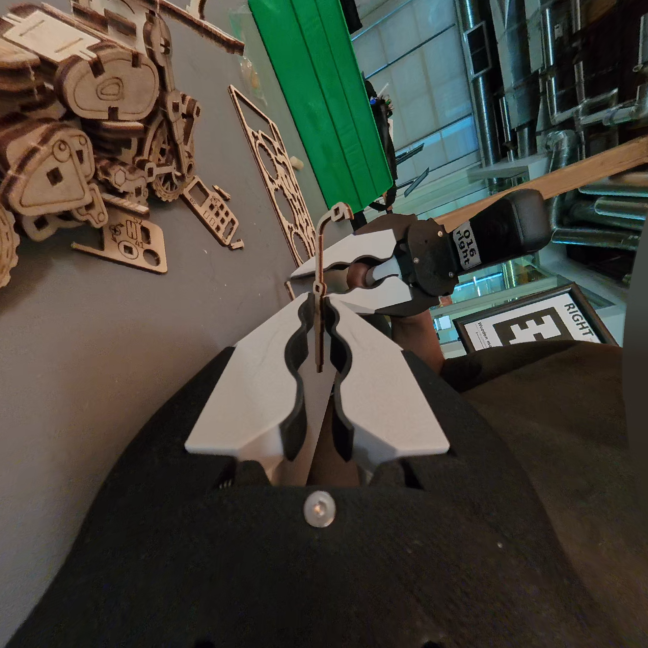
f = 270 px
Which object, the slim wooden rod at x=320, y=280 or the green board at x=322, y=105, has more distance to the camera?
the green board
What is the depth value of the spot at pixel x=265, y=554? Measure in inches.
1.8 in
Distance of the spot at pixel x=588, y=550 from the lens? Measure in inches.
6.0 in
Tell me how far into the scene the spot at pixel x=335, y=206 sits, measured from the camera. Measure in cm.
12.1 cm
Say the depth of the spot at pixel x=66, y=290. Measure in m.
0.083 m
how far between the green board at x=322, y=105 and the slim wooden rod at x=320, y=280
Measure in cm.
35.4 cm
